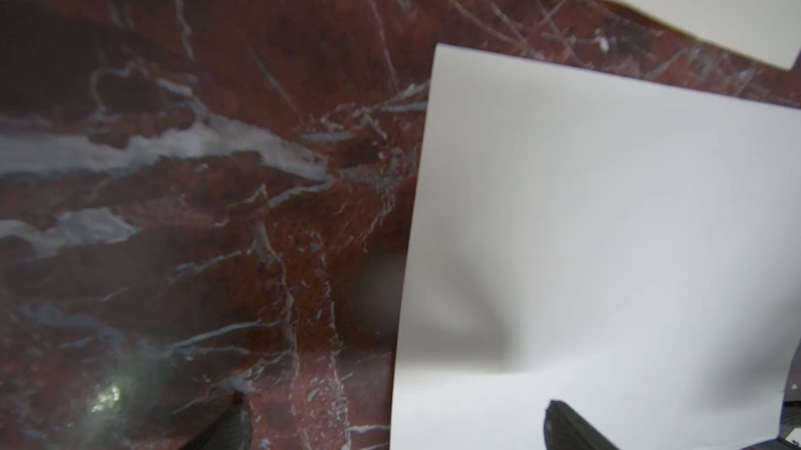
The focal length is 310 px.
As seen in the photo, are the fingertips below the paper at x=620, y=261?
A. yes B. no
A
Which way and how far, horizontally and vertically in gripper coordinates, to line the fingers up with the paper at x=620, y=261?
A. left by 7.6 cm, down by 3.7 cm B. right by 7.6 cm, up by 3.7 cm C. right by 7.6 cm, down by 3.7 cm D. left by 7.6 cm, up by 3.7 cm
B
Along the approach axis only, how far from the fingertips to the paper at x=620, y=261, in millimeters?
27 mm
